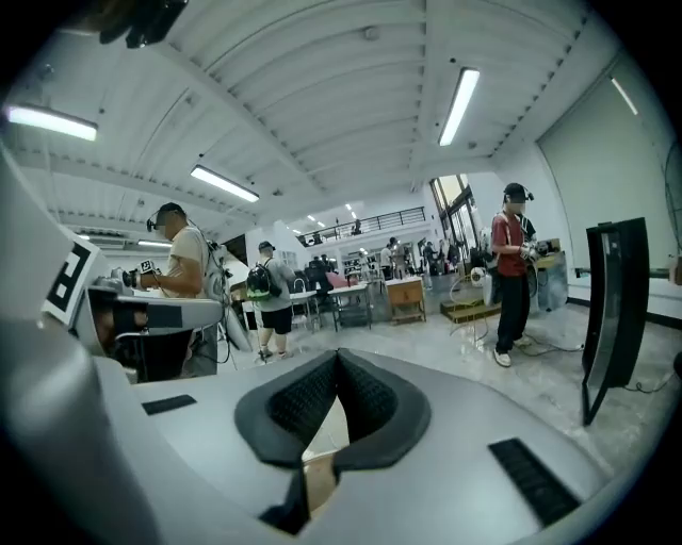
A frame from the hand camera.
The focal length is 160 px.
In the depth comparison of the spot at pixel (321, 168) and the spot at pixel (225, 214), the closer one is the spot at pixel (321, 168).
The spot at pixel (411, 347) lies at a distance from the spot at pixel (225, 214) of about 4.07 m.
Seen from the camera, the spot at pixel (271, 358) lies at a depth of 2.01 m.
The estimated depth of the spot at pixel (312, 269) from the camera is 3.49 m.
